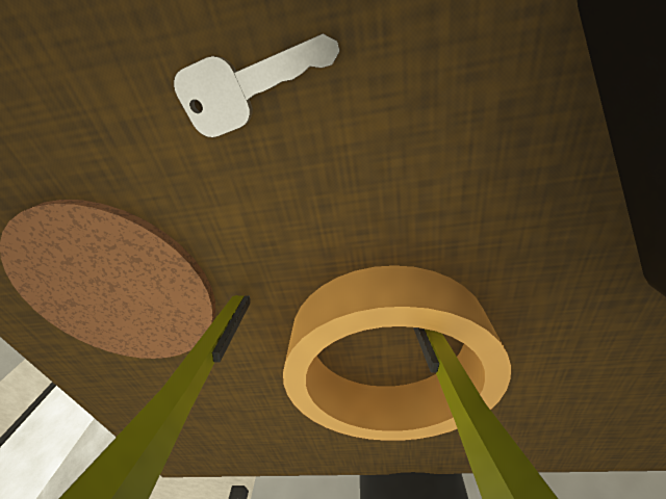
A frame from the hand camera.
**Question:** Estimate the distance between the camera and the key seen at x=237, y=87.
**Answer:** 84mm

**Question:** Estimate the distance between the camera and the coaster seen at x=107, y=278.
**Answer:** 126mm

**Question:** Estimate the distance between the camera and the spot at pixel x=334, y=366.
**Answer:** 159mm

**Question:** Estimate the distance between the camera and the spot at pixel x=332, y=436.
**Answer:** 201mm

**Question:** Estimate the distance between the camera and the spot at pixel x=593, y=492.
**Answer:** 370mm

